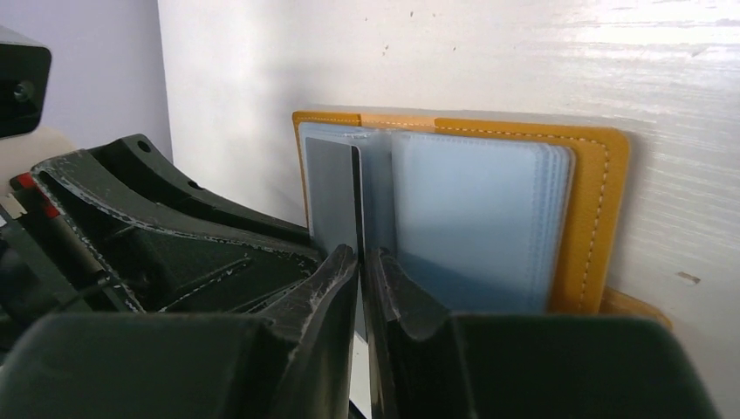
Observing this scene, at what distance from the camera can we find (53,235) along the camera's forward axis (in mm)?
156

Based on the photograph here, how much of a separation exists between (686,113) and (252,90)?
0.251m

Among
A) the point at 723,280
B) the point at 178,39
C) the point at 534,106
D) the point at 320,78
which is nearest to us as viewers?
the point at 723,280

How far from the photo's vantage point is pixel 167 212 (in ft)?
0.551

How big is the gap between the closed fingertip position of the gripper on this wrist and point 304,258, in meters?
0.037

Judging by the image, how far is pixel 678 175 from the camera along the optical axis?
0.085 m

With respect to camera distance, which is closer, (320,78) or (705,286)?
(705,286)

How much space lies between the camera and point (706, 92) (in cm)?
7.9

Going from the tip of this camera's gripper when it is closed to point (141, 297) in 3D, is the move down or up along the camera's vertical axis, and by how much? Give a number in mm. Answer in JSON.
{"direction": "down", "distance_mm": 20}

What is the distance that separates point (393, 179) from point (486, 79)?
4.8 centimetres

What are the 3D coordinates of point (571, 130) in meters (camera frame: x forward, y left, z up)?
(0.099, -0.054, 0.020)

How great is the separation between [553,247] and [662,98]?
4.2 centimetres

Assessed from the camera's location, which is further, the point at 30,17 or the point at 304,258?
the point at 30,17

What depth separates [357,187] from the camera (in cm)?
14.5

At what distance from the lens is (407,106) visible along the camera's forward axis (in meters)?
0.150

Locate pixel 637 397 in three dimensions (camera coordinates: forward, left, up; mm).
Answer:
(29, -21, -15)

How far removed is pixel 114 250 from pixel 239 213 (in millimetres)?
56

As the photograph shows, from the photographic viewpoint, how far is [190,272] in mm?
167

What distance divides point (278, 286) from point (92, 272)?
0.080 metres

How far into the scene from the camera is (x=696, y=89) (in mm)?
80

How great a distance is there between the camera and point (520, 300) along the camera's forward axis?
0.109 m

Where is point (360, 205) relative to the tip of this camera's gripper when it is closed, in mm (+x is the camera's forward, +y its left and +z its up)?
(-5, 0, 19)

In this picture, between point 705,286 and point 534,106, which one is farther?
point 534,106

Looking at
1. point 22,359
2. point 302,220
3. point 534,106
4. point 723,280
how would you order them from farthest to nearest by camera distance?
point 302,220 → point 534,106 → point 723,280 → point 22,359

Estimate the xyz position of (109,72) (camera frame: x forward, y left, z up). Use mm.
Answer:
(503, 348, 183)

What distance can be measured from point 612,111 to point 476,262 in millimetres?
56

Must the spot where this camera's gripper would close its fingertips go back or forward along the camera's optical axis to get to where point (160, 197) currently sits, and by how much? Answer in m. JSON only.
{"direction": "forward", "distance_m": 0.034}
